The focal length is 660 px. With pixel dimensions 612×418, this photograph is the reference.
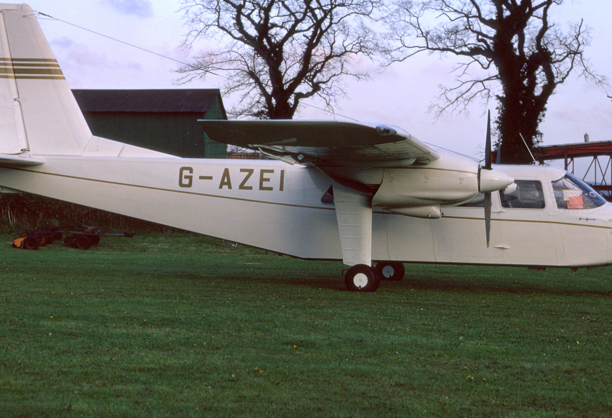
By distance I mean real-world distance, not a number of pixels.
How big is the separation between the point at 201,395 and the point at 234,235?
28.0 ft

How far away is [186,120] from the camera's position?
1589 inches

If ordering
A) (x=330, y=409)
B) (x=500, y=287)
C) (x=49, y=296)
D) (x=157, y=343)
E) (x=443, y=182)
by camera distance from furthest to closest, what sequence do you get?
(x=500, y=287) > (x=443, y=182) > (x=49, y=296) > (x=157, y=343) > (x=330, y=409)

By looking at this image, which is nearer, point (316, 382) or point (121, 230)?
point (316, 382)

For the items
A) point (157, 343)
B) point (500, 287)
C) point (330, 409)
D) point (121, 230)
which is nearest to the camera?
point (330, 409)

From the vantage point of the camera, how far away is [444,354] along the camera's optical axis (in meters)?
6.82

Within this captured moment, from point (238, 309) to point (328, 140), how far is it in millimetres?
3289

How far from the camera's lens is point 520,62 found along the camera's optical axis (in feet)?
110

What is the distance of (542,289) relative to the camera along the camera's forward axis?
14105mm

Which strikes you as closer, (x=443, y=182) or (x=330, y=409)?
(x=330, y=409)

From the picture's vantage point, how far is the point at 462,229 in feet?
42.7

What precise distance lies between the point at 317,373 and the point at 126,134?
37334 millimetres

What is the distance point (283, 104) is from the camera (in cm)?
3661

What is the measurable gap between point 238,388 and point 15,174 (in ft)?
32.5

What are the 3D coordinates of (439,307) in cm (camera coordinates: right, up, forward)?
(209, -154, 1042)

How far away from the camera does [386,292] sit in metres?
12.4

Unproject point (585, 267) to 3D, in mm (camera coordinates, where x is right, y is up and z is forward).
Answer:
(5384, -1122, 12763)

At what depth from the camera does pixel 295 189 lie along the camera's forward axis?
13.4m

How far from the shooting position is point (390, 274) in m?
14.7

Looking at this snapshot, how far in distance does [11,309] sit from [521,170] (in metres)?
9.63

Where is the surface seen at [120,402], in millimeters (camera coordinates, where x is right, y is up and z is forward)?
(-1337, -1388, 4776)

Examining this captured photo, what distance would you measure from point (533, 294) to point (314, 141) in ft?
17.8

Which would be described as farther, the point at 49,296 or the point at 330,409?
the point at 49,296
